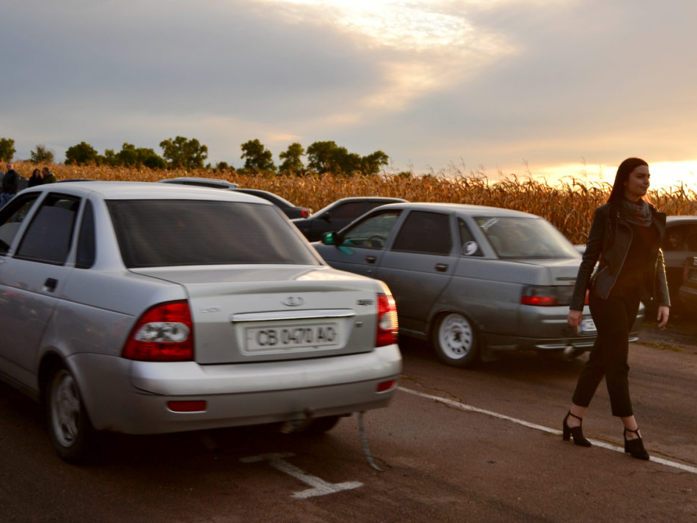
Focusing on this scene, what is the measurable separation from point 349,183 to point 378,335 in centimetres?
2144

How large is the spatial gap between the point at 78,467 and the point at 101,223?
1.40 meters

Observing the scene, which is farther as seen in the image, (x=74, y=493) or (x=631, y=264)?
(x=631, y=264)

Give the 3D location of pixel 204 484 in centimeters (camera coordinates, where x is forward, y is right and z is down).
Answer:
(430, -79, 123)

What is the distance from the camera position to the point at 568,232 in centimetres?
1632

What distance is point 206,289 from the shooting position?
4.01 m

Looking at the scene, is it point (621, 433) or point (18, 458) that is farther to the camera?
point (621, 433)

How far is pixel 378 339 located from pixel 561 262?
3.70 m

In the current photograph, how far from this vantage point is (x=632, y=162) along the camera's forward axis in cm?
509

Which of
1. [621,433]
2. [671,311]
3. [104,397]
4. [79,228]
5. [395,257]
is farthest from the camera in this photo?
[671,311]

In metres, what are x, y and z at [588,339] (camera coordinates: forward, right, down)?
(7.61, 2.35, 0.76)

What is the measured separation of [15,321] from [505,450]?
3.26 m

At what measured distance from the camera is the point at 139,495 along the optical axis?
13.5ft

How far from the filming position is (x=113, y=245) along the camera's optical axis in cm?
447

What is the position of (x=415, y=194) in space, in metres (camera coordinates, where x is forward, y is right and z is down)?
(21.52, 1.85, -1.85)

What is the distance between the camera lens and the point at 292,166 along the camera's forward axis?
68.3m

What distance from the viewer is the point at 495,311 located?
7580 mm

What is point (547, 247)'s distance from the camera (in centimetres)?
821

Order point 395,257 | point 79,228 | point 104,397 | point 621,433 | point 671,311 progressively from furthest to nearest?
point 671,311 > point 395,257 > point 621,433 > point 79,228 > point 104,397

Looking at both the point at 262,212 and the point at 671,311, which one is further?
the point at 671,311

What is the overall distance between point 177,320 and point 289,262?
1.12 m

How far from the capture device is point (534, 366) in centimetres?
832

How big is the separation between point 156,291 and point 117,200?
112 cm
